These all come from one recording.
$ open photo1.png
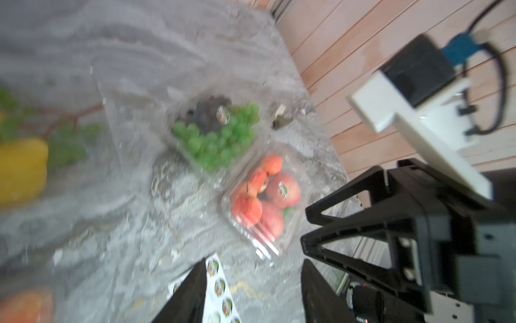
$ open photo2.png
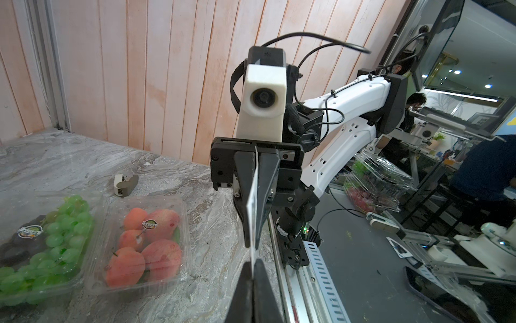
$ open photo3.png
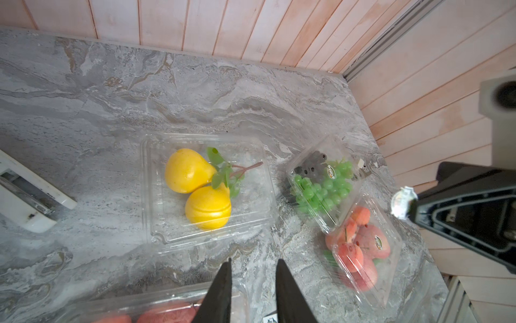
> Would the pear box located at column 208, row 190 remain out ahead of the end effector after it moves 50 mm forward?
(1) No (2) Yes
(2) Yes
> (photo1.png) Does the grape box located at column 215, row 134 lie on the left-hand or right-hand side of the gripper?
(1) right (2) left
(2) left
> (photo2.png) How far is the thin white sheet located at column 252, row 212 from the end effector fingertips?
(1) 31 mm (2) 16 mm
(1) 31 mm
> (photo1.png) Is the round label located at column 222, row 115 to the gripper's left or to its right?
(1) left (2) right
(1) left
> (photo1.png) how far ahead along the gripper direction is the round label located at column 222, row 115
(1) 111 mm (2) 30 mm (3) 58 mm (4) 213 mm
(4) 213 mm
